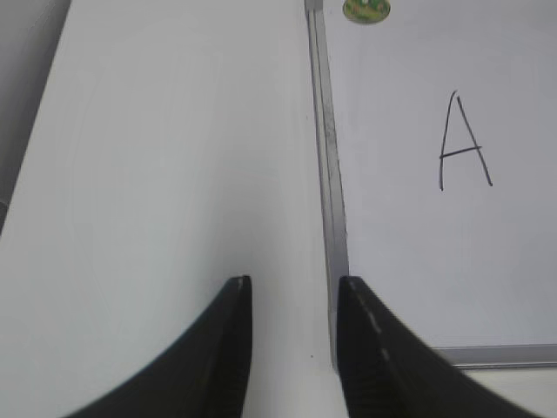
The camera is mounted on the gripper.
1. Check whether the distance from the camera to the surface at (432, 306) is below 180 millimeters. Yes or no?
no
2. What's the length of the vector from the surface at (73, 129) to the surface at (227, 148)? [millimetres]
175 millimeters
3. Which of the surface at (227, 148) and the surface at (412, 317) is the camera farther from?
the surface at (227, 148)
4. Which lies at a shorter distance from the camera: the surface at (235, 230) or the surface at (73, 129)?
the surface at (235, 230)
